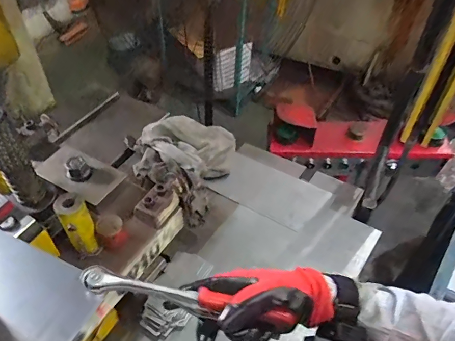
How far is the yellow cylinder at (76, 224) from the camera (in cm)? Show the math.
Edge pixels: (63, 193), (93, 255)
True size ≈ 9.7 cm
Size in pixels = √((93 - 63)² + (255 - 193)²) = 69 px
Focal length ≈ 380 px
Distance from the camera = focal length · true size / size in pixels = 380 · 9.7 / 69 = 53.4 cm
